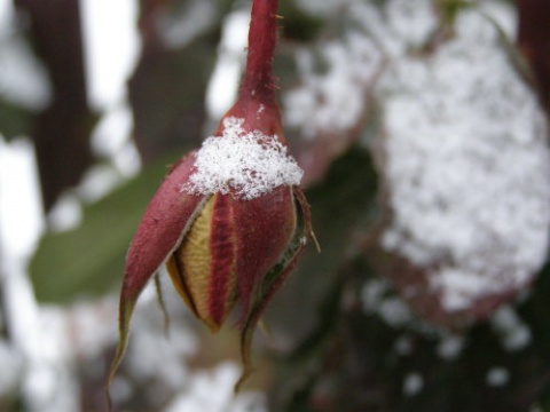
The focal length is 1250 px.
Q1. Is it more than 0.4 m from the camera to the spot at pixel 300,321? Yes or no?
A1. no

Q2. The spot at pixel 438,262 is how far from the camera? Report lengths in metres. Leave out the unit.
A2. 0.18

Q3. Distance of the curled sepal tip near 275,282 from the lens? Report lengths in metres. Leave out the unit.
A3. 0.14

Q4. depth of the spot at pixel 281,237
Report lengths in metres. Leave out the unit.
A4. 0.13

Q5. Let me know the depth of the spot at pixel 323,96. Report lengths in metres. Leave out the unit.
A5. 0.20

